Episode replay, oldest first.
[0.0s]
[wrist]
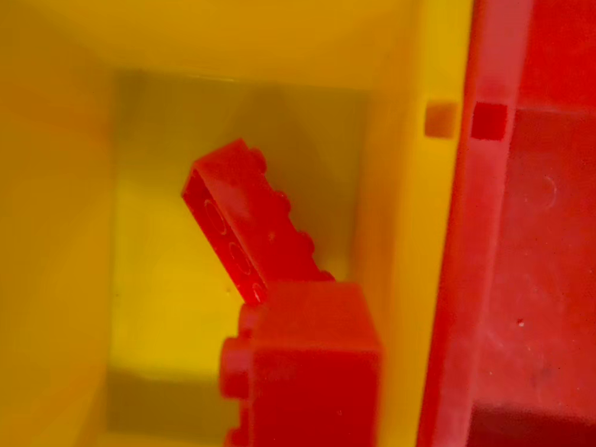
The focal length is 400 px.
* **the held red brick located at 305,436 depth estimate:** 5 centimetres
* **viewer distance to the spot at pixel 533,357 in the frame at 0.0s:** 16 centimetres
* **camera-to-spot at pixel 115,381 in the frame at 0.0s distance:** 17 centimetres
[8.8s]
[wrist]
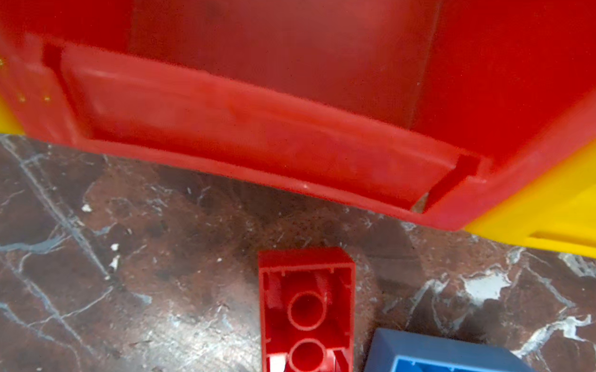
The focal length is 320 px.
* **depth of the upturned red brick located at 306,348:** 11 centimetres
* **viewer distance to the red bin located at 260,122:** 7 centimetres
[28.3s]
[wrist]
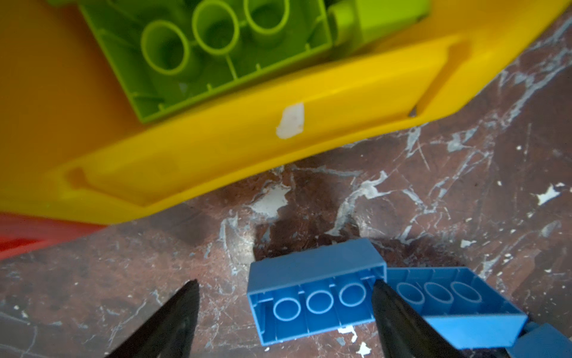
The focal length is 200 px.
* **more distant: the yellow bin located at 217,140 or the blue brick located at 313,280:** The blue brick
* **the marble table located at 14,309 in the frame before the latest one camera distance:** 11 centimetres
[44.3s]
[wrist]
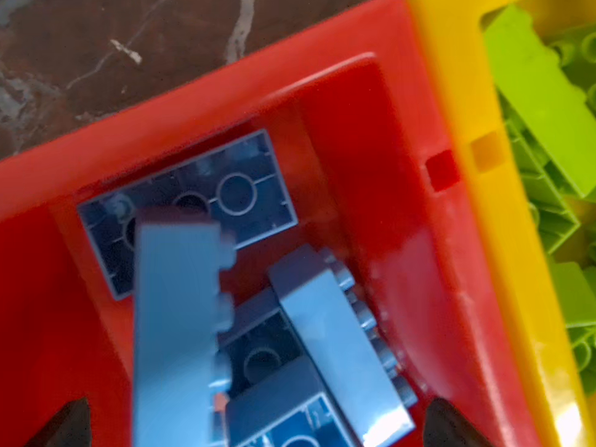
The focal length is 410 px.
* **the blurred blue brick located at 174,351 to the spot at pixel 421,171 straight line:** 7 centimetres
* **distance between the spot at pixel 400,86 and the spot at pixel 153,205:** 8 centimetres
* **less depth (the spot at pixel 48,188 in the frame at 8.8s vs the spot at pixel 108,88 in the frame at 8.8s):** The spot at pixel 108,88 in the frame at 8.8s
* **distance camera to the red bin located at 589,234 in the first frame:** 16 centimetres
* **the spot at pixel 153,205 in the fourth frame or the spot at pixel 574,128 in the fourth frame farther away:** The spot at pixel 574,128 in the fourth frame
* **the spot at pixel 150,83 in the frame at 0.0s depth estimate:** 16 centimetres
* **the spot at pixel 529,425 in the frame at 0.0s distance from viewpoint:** 16 centimetres
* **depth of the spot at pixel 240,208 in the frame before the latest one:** 10 centimetres
